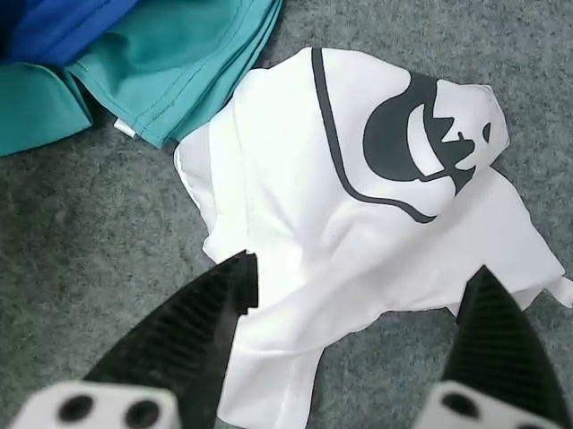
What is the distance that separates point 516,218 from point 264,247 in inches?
5.20

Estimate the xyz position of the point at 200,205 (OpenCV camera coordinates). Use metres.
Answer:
(-0.044, -0.005, 0.206)

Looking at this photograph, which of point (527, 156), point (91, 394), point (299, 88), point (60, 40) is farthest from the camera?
point (527, 156)

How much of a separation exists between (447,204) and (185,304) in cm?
12.4

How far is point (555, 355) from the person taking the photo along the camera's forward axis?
25.5 cm

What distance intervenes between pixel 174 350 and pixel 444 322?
0.681ft

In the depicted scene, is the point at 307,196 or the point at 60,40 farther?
the point at 60,40

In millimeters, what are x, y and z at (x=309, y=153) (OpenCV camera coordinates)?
(9, -25, 165)

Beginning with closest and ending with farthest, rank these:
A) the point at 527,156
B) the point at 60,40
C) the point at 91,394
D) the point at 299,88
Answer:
the point at 91,394
the point at 299,88
the point at 60,40
the point at 527,156

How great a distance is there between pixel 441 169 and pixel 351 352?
0.415ft

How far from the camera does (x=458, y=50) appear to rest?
0.880ft

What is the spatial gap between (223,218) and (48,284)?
0.124 meters

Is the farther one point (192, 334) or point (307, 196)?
point (307, 196)

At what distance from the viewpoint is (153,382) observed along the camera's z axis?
7.7cm

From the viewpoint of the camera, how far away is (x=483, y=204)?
208mm

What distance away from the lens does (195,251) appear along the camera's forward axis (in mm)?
241

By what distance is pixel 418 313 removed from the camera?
0.821 ft

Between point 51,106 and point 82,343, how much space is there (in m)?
0.137

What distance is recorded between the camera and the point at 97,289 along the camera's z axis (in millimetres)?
235

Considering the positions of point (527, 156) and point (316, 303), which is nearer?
point (316, 303)

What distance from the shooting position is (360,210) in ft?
0.566

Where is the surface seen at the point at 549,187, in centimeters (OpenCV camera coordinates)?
(16.9, -1.7, 26.5)

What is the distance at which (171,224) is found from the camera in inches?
9.49
